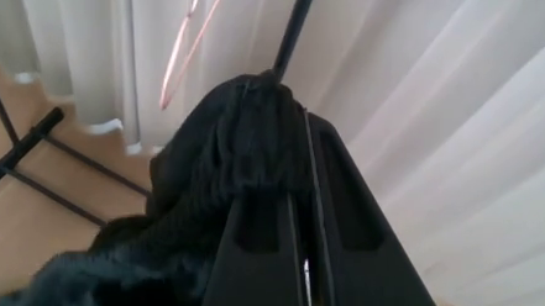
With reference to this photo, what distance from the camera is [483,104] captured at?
76.7cm

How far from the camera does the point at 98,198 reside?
134.1 centimetres

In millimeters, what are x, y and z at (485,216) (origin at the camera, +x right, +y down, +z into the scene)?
(532, 159, 1016)

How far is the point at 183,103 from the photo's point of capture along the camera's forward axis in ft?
4.050

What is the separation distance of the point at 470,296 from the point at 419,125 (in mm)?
784

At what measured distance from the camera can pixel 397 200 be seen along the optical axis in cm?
110.4

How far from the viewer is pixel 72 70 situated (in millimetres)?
1221

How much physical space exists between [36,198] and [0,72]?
573 millimetres

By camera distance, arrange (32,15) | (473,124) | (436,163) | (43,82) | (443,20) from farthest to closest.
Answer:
(43,82)
(32,15)
(436,163)
(473,124)
(443,20)

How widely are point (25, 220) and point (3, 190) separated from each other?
134 millimetres

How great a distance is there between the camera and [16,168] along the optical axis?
1.326 m

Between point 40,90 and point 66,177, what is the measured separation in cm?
39.8

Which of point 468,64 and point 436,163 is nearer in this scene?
point 468,64

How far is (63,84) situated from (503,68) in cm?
135.7

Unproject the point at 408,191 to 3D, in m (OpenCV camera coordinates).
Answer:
(0.353, 0.100, 1.054)

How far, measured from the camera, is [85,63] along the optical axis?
1202 mm

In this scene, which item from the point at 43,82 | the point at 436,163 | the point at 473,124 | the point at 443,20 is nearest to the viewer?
the point at 443,20

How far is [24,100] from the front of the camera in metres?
1.463

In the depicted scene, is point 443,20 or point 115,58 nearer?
point 443,20

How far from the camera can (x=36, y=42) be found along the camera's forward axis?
1.248 meters

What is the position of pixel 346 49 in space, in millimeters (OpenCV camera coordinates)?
(155, -216, 837)

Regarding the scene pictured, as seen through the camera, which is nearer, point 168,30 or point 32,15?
point 168,30

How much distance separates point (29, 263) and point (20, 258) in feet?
0.105
